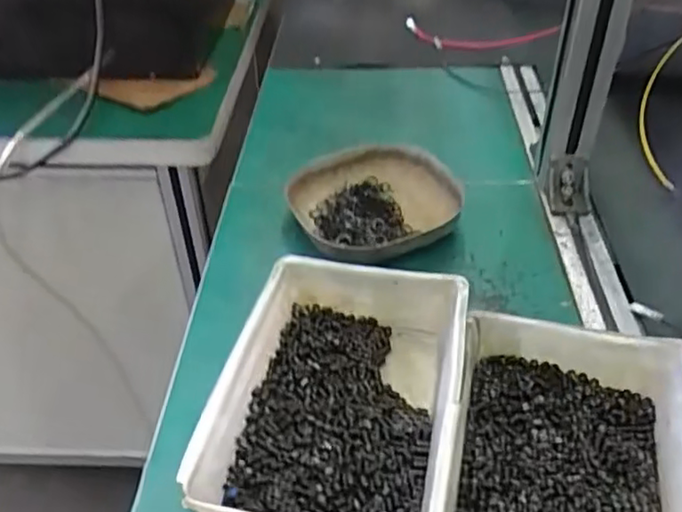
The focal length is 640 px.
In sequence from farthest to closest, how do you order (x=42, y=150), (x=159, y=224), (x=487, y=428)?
(x=159, y=224)
(x=42, y=150)
(x=487, y=428)

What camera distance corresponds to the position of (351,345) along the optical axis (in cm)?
45.3

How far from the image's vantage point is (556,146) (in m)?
0.568

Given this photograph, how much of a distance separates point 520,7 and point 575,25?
58.2cm

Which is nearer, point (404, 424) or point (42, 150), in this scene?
point (404, 424)

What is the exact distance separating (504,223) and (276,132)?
12.47 inches

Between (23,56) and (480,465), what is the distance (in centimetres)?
70.0

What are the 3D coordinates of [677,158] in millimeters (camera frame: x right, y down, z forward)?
(323, -93, 611)

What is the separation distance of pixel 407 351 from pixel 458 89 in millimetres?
425

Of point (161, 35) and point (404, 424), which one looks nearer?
point (404, 424)

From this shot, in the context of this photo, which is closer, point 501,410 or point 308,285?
point 501,410

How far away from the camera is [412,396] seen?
1.408 ft

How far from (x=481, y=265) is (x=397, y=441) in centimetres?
18.9

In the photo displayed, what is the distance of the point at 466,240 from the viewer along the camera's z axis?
555 millimetres

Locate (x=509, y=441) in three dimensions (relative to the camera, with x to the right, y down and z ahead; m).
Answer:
(0.100, 0.110, 0.374)

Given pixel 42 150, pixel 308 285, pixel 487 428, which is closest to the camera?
pixel 487 428

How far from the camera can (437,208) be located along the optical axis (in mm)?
582

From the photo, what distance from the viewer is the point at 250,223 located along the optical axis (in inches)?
23.67

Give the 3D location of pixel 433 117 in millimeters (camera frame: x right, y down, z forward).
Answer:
(112, -166, 783)

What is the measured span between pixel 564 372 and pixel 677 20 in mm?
490

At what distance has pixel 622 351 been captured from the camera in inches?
15.62

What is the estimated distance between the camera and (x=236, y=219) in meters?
0.613

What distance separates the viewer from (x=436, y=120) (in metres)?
0.783
